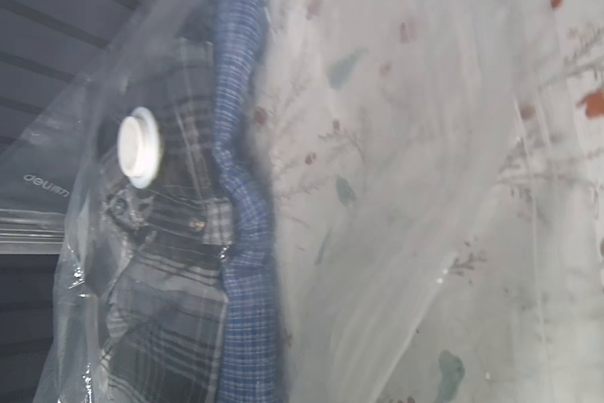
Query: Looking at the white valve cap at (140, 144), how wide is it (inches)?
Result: 1.4
